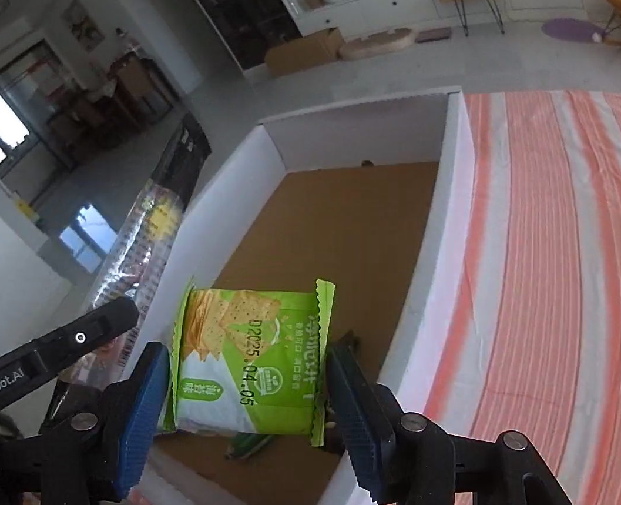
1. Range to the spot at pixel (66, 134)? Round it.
about 405 centimetres
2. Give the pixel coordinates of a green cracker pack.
(252, 363)
